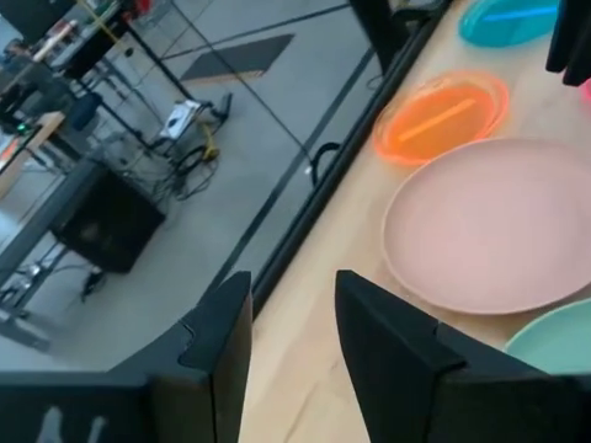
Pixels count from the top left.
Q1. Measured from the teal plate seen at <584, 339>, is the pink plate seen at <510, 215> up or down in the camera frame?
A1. Up.

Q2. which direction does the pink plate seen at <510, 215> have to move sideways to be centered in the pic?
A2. Left.

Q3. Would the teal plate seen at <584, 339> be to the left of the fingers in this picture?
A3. No.

